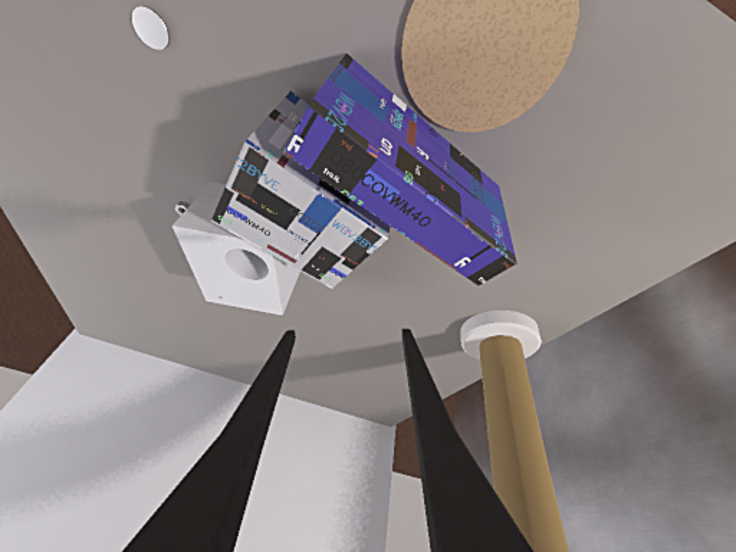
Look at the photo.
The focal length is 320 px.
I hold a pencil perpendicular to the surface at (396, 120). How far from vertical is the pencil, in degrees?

Approximately 90 degrees

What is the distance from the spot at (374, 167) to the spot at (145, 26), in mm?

Approximately 188 mm

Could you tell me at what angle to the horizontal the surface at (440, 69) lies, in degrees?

Approximately 0 degrees

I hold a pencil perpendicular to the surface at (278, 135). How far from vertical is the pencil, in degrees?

Approximately 90 degrees

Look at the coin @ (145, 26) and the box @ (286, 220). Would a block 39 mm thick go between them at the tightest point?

Yes

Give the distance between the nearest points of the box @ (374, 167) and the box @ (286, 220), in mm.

Approximately 14 mm

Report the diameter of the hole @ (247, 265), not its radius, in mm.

Approximately 38 mm

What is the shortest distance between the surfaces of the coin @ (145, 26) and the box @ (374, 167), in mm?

Approximately 106 mm

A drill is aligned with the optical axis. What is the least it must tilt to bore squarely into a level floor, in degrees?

Approximately 48 degrees

